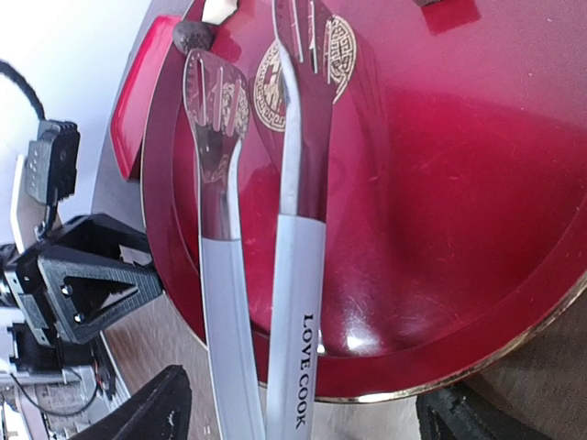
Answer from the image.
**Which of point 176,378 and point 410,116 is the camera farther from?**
point 410,116

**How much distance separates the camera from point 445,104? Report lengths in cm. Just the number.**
10.0

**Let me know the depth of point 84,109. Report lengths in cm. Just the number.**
45.0

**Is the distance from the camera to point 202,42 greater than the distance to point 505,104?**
yes

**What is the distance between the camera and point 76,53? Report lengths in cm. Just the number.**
41.1

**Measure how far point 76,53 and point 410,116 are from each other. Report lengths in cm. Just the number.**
59.9

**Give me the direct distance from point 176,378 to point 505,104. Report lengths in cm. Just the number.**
14.5

